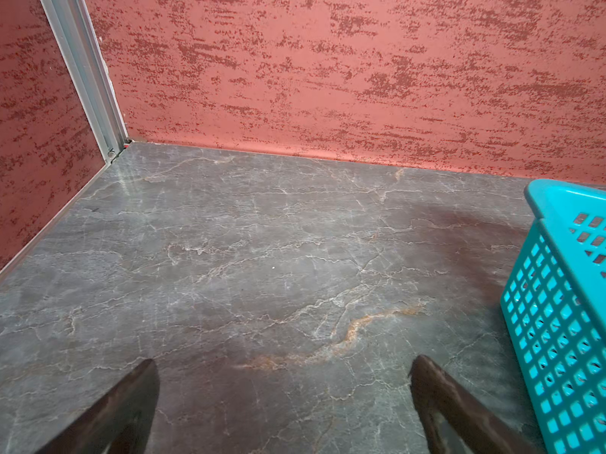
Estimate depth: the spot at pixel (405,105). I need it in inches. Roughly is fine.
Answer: 16 in
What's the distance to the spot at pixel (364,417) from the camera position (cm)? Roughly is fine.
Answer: 18 cm
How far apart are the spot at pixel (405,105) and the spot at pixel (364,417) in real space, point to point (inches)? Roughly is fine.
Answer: 15 in
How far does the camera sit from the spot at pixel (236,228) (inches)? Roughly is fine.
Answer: 11 in
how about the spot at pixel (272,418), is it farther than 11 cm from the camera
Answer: yes
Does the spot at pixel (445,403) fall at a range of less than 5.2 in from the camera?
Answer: yes
